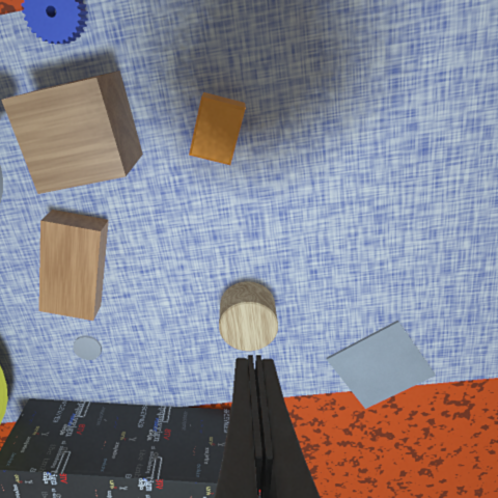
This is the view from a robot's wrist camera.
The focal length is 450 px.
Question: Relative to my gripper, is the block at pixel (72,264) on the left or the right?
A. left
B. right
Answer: A

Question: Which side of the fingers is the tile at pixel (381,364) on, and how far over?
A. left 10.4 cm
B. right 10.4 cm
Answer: B

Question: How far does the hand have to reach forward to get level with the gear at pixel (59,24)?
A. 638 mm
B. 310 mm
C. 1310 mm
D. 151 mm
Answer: D

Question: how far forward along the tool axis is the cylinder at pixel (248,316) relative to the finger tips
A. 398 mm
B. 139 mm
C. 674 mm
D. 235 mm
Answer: B

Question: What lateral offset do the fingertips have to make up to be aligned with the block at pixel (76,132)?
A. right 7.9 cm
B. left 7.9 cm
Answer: B

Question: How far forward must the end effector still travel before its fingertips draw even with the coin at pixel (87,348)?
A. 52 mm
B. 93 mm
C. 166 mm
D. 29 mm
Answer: C

